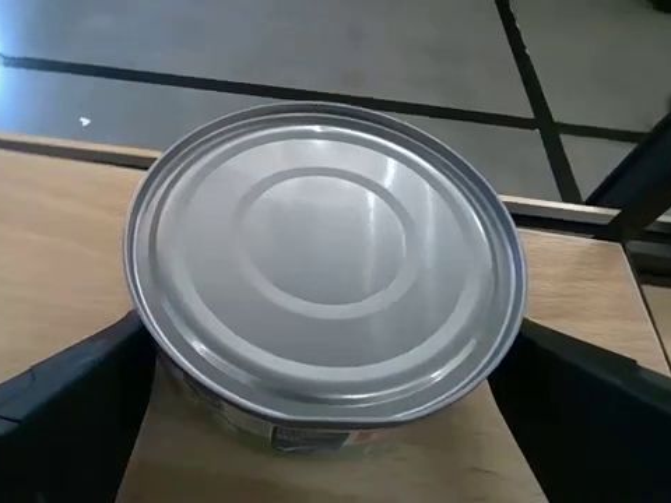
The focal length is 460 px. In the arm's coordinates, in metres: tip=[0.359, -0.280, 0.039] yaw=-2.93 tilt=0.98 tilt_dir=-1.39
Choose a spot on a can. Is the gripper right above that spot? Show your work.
Can: at (326, 277)
Going straight down, the gripper lands at: (322, 328)
Gap right in the picture ~ -0.002 m
Gap up in the picture ~ 0.001 m
Picture right, in the arm's axes = (cos(yaw), sin(yaw)) = (cos(-2.93), sin(-2.93)) = (-0.978, -0.210)
Picture up, in the arm's axes = (-sin(yaw), cos(yaw)) = (0.210, -0.978)
Move = gap right * picture right + gap up * picture up = -0.002 * (-0.978, -0.210) + 0.001 * (0.210, -0.978) = (0.002, -0.001) m
Goal = tip + move = (0.359, -0.280) + (0.002, -0.001) = (0.361, -0.281) m
Length of the move = sqrt(0.002**2 + (-0.001)**2) = 0.002 m
Lined up (within 0.02 m)? 0.002 < 0.02, so yes
